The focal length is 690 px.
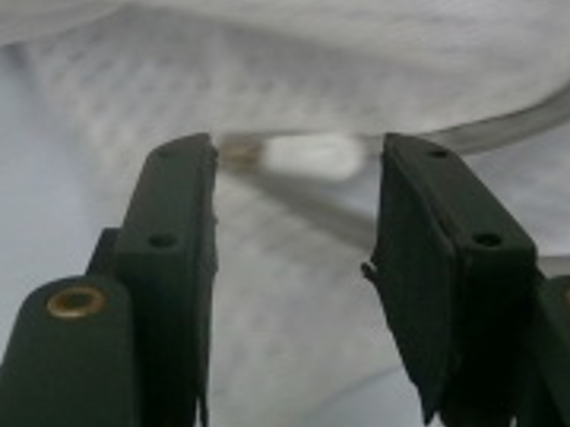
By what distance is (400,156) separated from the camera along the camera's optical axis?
0.094 m

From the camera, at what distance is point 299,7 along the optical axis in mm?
139

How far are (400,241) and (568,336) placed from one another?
0.091 feet

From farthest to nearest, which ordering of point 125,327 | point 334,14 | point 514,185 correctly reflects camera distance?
1. point 514,185
2. point 334,14
3. point 125,327

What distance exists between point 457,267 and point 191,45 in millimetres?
99

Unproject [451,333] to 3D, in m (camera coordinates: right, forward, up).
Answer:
(0.017, 0.076, -0.013)

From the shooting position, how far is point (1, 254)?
0.144 m

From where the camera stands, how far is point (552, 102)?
16.1cm

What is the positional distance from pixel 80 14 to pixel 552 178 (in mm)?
120

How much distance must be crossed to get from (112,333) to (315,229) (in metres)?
0.095

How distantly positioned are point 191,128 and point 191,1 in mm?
30

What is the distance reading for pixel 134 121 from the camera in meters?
0.152

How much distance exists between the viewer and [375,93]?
5.88 inches

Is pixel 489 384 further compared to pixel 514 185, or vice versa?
pixel 514 185

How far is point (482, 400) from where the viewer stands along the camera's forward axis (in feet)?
0.259

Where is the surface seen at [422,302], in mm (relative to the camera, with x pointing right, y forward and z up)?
(16, 83, -10)

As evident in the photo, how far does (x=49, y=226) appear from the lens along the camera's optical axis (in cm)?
14.7

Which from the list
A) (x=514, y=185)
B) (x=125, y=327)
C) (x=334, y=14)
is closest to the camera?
(x=125, y=327)

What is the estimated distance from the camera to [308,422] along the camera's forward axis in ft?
0.510

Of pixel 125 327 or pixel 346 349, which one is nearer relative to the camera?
pixel 125 327

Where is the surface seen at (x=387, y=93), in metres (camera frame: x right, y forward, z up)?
(0.022, 0.150, 0.026)

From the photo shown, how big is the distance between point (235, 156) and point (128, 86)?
0.096 ft
